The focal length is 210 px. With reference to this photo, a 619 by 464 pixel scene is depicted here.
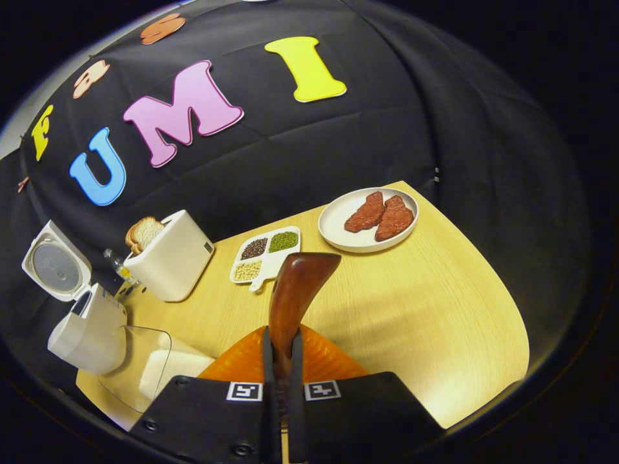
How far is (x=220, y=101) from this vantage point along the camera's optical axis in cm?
42.3

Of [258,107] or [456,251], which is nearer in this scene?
[456,251]

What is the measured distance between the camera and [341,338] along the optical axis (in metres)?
0.216

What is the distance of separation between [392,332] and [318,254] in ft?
0.578

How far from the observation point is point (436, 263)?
250mm

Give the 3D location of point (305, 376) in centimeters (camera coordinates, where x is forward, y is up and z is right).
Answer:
(7.5, -7.6, 0.1)

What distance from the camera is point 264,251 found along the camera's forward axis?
0.431m

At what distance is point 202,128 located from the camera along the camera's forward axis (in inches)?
18.26

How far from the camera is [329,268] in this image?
4.17 inches

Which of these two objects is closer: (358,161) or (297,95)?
(297,95)

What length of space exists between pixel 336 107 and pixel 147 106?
0.578 meters

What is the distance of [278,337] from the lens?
10.5 cm

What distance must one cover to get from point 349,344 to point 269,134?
560 millimetres

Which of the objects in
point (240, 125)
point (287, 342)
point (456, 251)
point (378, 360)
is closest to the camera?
point (287, 342)

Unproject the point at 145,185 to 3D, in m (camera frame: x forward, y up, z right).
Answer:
(0.535, 0.192, -0.559)

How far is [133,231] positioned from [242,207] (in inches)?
13.71

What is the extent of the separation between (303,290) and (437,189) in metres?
0.751

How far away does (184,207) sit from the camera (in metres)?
0.605

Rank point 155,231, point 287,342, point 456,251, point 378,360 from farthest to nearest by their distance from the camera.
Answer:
point 155,231
point 456,251
point 378,360
point 287,342

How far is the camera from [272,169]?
0.564m

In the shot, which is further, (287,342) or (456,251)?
(456,251)

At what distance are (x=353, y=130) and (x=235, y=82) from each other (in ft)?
1.182

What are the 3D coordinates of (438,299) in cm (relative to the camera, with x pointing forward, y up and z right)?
(20.7, -9.1, 16.2)
